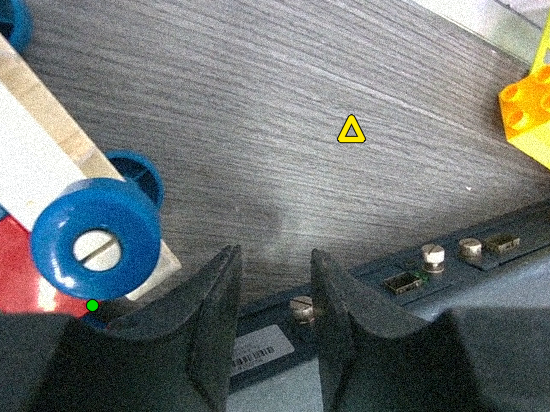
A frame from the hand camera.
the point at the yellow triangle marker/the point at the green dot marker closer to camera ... point at the green dot marker
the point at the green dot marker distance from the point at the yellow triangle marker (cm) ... 12.3
